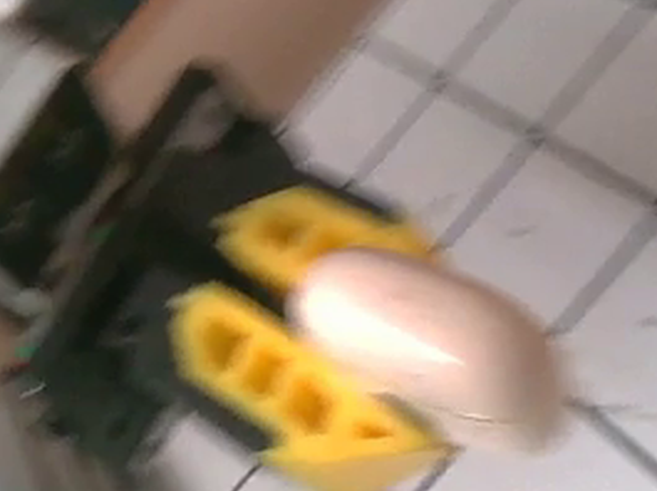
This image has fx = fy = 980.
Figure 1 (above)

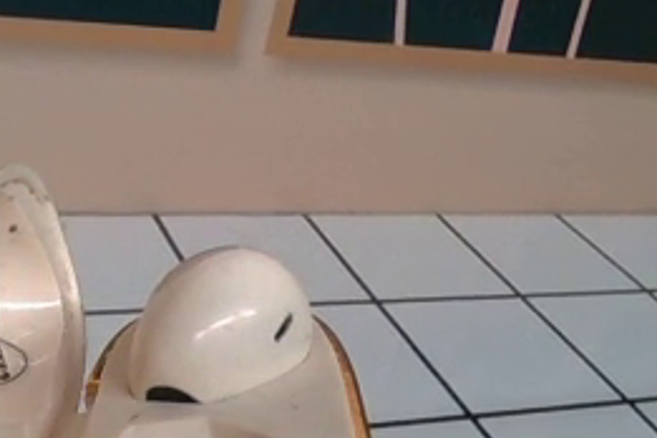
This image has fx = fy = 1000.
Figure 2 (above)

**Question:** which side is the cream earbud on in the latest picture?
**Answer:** left

